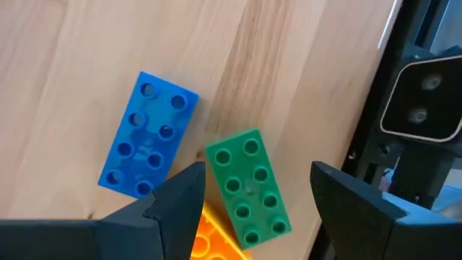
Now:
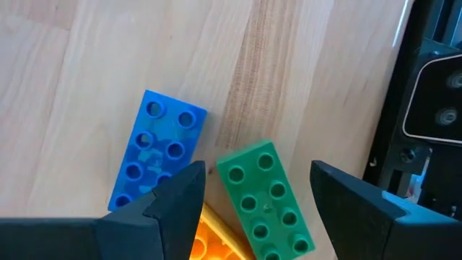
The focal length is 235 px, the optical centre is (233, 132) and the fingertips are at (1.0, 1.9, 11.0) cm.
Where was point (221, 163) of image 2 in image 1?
[210, 146]
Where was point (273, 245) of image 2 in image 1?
[254, 224]
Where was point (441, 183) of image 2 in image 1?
[409, 176]
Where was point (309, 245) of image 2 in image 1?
[286, 227]
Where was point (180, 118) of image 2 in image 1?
[173, 101]
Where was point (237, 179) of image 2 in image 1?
[224, 162]
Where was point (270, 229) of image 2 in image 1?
[251, 210]
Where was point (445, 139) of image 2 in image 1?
[416, 135]
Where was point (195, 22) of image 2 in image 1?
[192, 7]
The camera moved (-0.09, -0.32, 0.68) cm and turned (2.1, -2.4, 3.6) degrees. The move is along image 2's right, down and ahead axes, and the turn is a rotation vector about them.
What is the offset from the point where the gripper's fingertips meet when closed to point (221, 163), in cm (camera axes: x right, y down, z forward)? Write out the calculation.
Match in image 1: (210, 146)
Lens distortion: small
Corrected for the turn = (210, 146) rotated by (-2.1, 2.4, -3.6) degrees = (221, 156)
Shift in y = 156 − 163 = -7 px, too small to triangulate
Depth by eye ≈ 12.0 cm
Right of the camera = (x − centre x) × depth / focal length = (221 − 233) × 12.0 / 235 = -0.6 cm
Down from the camera = (y − centre y) × depth / focal length = (163 − 132) × 12.0 / 235 = 1.6 cm
From the fingertips = (right, down, depth) − fingertips = (-0.6, 1.6, 12.0) − (1.0, 1.9, 11.0) = (-1.6, -0.3, 1.0) cm
Would closing now pinch that exact spot? maybe
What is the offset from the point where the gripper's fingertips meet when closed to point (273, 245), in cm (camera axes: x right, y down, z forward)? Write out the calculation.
Match in image 1: (254, 224)
Lens distortion: small, but the parallax is too slight for a reliable depth
Depth by eye ≈ 12.2 cm
Right of the camera = (x − centre x) × depth / focal length = (273 − 233) × 12.2 / 235 = 2.1 cm
Down from the camera = (y − centre y) × depth / focal length = (245 − 132) × 12.2 / 235 = 5.9 cm
From the fingertips = (right, down, depth) − fingertips = (2.1, 5.9, 12.2) − (1.0, 1.9, 11.0) = (1.1, 4.0, 1.2) cm
Would closing now pinch that exact spot? no
